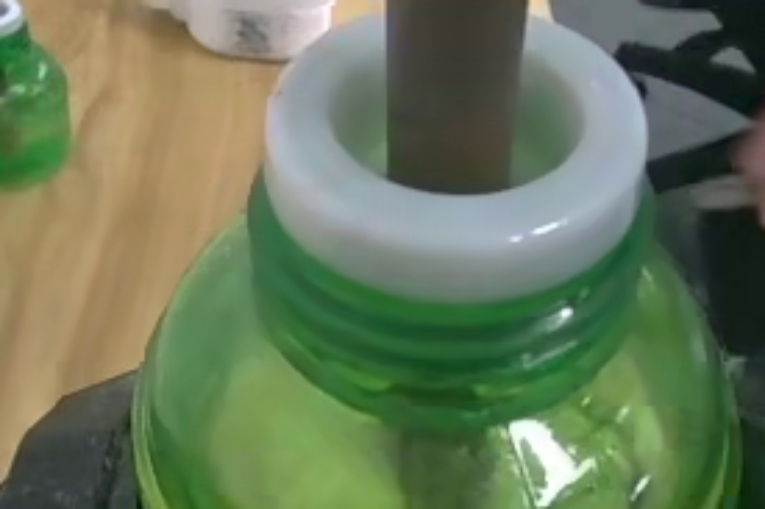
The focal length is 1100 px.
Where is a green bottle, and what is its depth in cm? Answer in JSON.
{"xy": [438, 421], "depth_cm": 6.5}
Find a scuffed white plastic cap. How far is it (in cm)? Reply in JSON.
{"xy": [399, 240], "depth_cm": 5.8}
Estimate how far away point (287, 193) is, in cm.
6.1
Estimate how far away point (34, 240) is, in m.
0.283
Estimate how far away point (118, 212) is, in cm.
29.4
